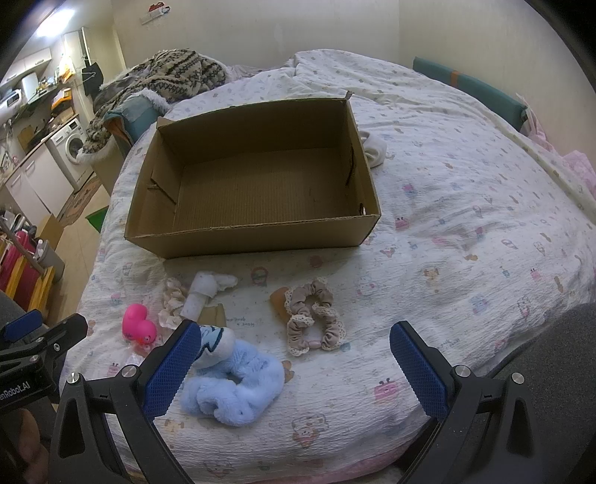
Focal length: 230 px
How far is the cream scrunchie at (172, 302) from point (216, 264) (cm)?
About 8 cm.
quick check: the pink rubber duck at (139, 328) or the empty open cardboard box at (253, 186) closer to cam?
the pink rubber duck
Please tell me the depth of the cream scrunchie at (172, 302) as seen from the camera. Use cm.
It's roughly 23 cm from the lens.
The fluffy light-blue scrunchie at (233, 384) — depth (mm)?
162 mm or so.
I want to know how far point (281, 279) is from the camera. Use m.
I'd estimate 0.26 m.
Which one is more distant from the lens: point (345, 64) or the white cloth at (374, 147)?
That would be point (345, 64).
